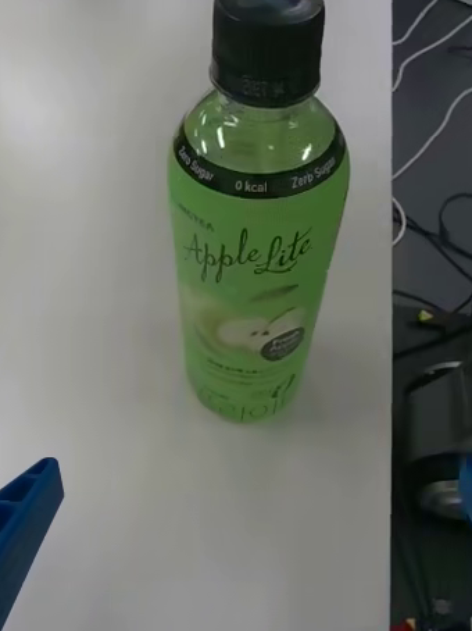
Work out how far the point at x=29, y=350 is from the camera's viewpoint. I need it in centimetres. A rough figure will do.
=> 32
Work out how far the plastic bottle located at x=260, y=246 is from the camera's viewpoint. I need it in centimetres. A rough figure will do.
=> 18
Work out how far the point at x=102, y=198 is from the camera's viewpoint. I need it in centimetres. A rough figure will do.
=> 40
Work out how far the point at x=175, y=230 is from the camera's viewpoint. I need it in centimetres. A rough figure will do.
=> 20
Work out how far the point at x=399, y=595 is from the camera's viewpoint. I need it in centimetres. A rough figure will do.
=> 73
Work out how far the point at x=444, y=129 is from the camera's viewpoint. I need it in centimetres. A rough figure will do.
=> 169
